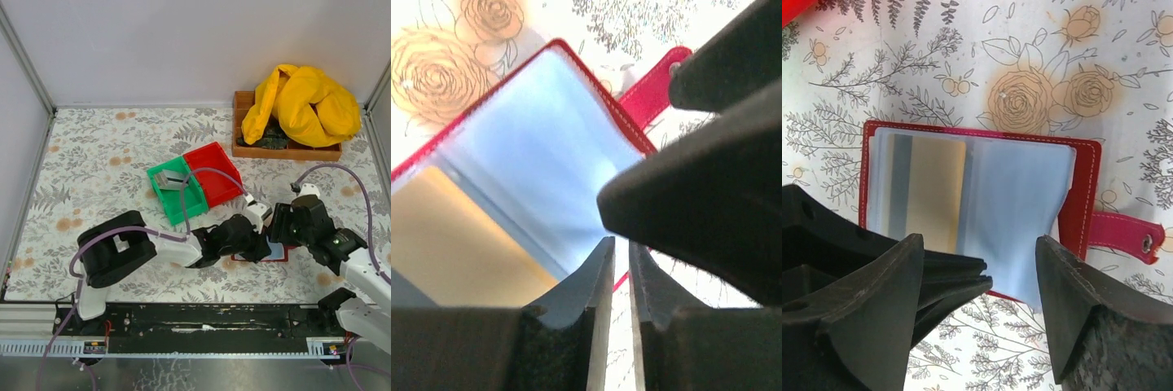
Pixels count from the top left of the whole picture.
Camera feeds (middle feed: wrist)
Does the end effector need a leftward or rightward shift to align with the tan card seen at 436,244? I'm going with left.
How far is the tan card seen at 436,244 from me, looking through this camera (centimeters)? No need to be exact. Roughly 13 cm from the viewpoint.
